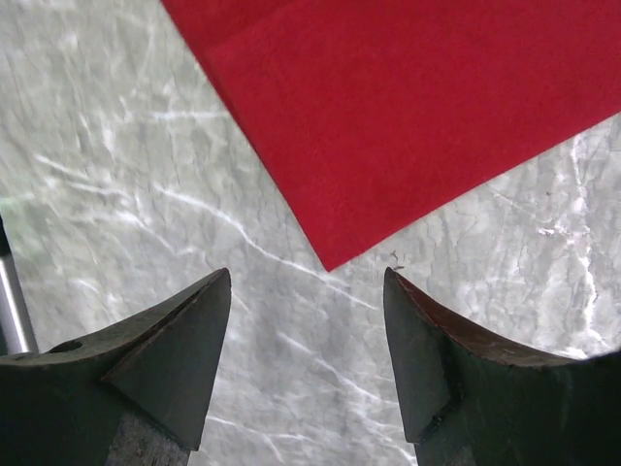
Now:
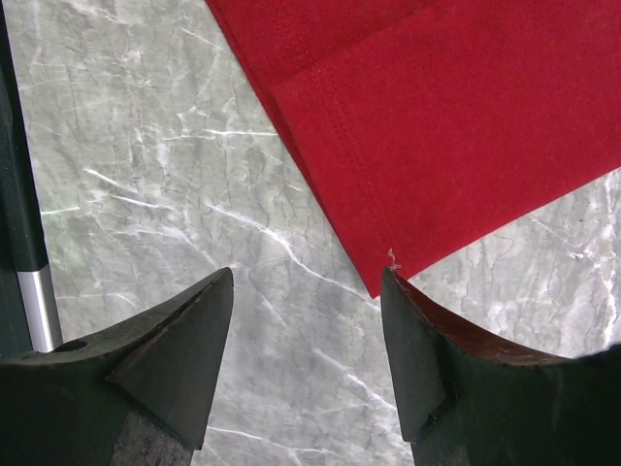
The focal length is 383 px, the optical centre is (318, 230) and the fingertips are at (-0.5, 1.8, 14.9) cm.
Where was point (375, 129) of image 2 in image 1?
[318, 93]
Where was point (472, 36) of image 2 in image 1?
out of view
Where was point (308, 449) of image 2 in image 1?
[283, 435]
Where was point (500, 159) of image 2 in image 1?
[453, 123]
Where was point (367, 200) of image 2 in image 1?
[315, 169]
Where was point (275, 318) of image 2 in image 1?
[236, 302]
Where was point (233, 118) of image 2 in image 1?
[174, 100]
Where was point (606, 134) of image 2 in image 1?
[568, 94]
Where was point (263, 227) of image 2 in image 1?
[215, 210]
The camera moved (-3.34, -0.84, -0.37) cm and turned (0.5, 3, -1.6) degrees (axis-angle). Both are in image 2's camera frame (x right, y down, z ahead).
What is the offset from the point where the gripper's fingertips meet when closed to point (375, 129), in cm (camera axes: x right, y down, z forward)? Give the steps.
Same point in image 1: (318, 93)
Lens distortion: small
With the camera's turn undone = (318, 93) rotated by (-0.5, -3, 1.6) degrees = (302, 96)
Disparity in x = 302 − 375 = -73 px
Pixels from centre = 302 − 318 = -16 px
Depth = (focal length × move right − pixels from centre × move ahead) ÷ disparity = (383 × (-3.34) − (-16) × (-0.37)) ÷ (-73) = (-1279.22 − 5.92) ÷ (-73) = -1285.14 ÷ (-73) = 17.6 cm
Right of the camera = (x − centre x) × depth ÷ focal length = (375 − 318) × 17.6 ÷ 383 = 2.6 cm
Down from the camera = (y − centre y) × depth ÷ focal length = (129 − 230) × 17.6 ÷ 383 = -4.6 cm
From the fingertips = (right, down, depth) − fingertips = (2.6, -4.6, 17.6) − (-0.5, 1.8, 14.9) = (3.1, -6.4, 2.7) cm
Between the fingers? no
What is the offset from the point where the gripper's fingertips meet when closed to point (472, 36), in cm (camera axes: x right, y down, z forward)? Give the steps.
Same point in image 1: out of view, so can't triangulate
Depth ≈ 16.4 cm
Right of the camera = (x − centre x) × depth ÷ focal length = (472 − 318) × 16.4 ÷ 383 = 6.6 cm
Down from the camera = (y − centre y) × depth ÷ focal length = (36 − 230) × 16.4 ÷ 383 = -8.3 cm
From the fingertips = (right, down, depth) − fingertips = (6.6, -8.3, 16.4) − (-0.5, 1.8, 14.9) = (7.1, -10.1, 1.5) cm
Between the fingers? no
